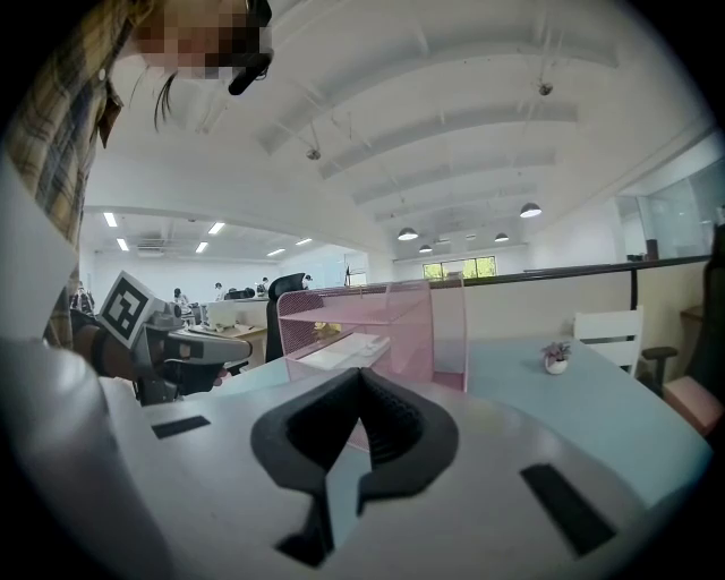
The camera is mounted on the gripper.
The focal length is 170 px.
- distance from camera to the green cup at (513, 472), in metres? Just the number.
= Can't see any green cup
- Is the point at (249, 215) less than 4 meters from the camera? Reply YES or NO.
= YES
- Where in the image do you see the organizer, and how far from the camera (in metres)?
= (391, 330), 0.19 meters
